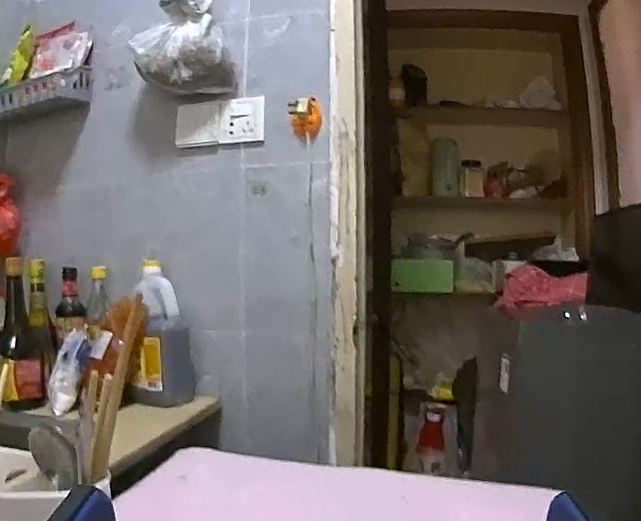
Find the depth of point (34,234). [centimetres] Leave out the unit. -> 105.1
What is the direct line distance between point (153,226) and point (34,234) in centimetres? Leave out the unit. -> 31.0
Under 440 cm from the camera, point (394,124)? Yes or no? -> Yes
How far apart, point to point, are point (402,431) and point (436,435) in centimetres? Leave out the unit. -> 22.4
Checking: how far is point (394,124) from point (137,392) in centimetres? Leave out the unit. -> 167.9
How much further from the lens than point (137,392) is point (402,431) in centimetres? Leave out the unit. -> 110.2
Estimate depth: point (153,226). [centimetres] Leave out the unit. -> 98.9
